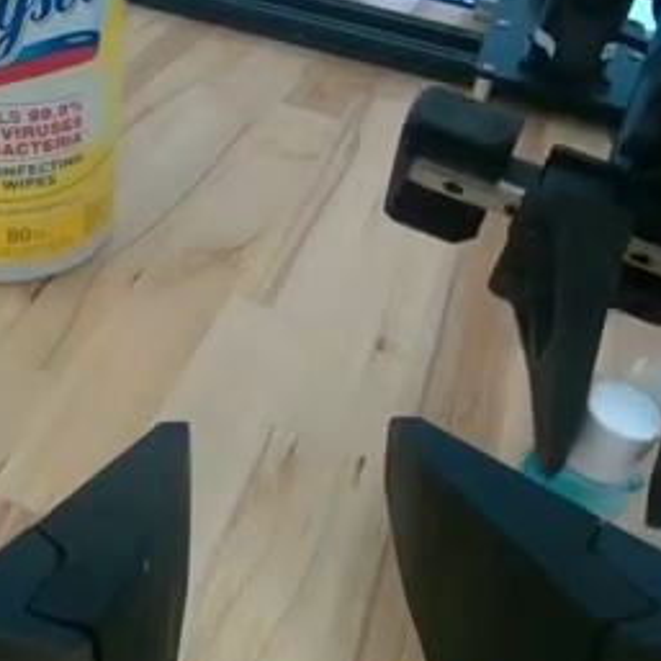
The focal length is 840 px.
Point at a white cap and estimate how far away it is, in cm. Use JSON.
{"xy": [623, 425], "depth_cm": 22.6}
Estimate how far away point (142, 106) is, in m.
0.537
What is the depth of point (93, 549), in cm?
6.9
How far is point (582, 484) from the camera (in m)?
0.239
